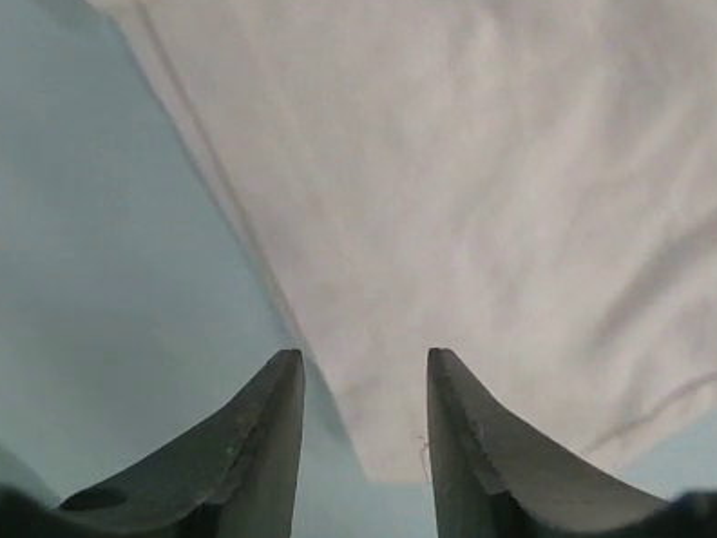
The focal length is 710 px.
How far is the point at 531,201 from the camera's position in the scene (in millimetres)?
202

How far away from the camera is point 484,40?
0.187m

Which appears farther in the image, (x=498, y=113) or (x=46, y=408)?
(x=46, y=408)

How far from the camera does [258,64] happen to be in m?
0.194

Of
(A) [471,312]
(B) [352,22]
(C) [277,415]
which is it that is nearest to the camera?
(C) [277,415]

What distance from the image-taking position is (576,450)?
230 millimetres

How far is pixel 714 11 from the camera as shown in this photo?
0.181m

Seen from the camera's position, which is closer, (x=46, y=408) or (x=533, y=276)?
(x=533, y=276)

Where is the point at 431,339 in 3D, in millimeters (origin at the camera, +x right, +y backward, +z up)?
(23, -219, -22)

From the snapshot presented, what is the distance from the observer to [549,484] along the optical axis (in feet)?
0.259

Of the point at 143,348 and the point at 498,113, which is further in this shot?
the point at 143,348

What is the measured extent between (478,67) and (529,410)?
108 millimetres

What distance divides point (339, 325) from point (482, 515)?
145mm

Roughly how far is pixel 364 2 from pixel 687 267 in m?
0.119

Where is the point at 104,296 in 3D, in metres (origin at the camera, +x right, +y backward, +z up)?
(-0.080, -0.225, -0.008)

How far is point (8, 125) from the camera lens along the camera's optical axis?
0.208 metres

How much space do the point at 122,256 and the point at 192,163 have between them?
0.039 metres

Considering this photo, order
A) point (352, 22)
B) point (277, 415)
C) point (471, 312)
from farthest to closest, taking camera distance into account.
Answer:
1. point (471, 312)
2. point (352, 22)
3. point (277, 415)

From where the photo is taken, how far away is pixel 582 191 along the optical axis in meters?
0.200

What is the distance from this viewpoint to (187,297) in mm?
223

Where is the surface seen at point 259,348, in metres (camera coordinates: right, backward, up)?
(-0.031, -0.227, -0.025)

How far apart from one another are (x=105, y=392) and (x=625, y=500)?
20.1cm

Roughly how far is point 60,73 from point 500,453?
17.1 centimetres
